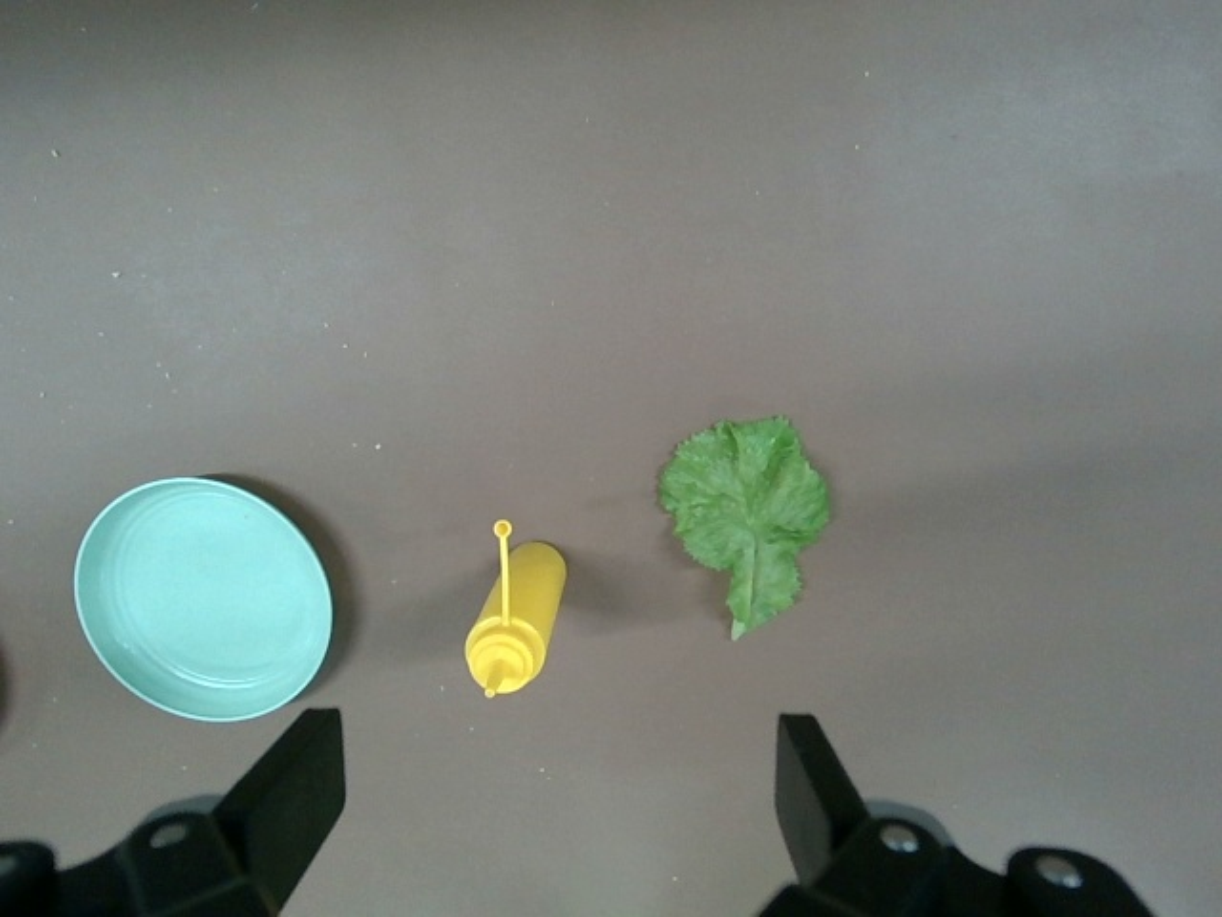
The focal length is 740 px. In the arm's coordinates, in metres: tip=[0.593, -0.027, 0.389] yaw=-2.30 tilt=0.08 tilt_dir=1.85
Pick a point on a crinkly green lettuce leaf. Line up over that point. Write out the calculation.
Crinkly green lettuce leaf: pixel (749, 501)
Spot straight below the gripper: (618, 445)
Error right in the picture ~ 0.097 m
Error up in the picture ~ -0.041 m
Picture right, in the arm's axes = (cos(yaw), sin(yaw)) = (cos(-2.30), sin(-2.30)) = (-0.666, -0.746)
Picture up, in the arm's axes = (-sin(yaw), cos(yaw)) = (0.746, -0.666)
Move = error right * picture right + error up * picture up = 0.097 * (-0.666, -0.746) + (-0.041) * (0.746, -0.666) = (-0.095, -0.045) m
New position = tip + move = (0.593, -0.027) + (-0.095, -0.045) = (0.498, -0.072) m
Length of the move = sqrt((-0.095)**2 + (-0.045)**2) = 0.105 m
Lined up to begin with (within 0.02 m)? 0.105 >= 0.02, so no
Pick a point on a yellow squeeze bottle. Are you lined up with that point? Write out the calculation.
Yellow squeeze bottle: pixel (516, 621)
Spot straight below the gripper: (618, 445)
Error right in the picture ~ -0.032 m
Error up in the picture ~ -0.026 m
Picture right, in the arm's axes = (cos(yaw), sin(yaw)) = (cos(-2.30), sin(-2.30)) = (-0.666, -0.746)
Picture up, in the arm's axes = (-sin(yaw), cos(yaw)) = (0.746, -0.666)
Move = error right * picture right + error up * picture up = -0.032 * (-0.666, -0.746) + (-0.026) * (0.746, -0.666) = (0.002, 0.041) m
New position = tip + move = (0.593, -0.027) + (0.002, 0.041) = (0.595, 0.014) m
Length of the move = sqrt(0.002**2 + 0.041**2) = 0.041 m
Lined up (within 0.02 m)? 0.041 >= 0.02, so no
